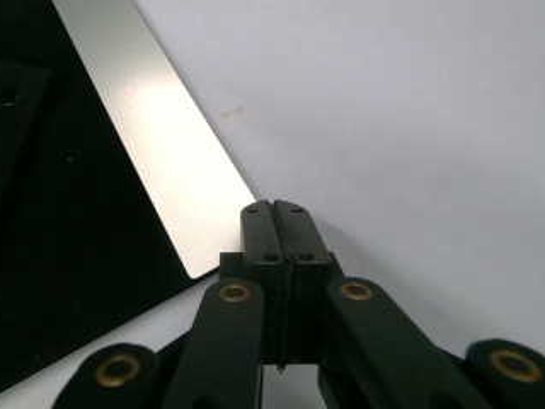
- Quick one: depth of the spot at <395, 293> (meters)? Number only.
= 0.112
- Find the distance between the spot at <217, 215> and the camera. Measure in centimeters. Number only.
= 11.9
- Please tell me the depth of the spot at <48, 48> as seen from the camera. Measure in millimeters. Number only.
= 141
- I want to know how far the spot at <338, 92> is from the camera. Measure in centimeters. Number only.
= 13.6
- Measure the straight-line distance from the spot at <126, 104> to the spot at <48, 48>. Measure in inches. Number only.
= 1.8
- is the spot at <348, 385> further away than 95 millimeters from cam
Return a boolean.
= false
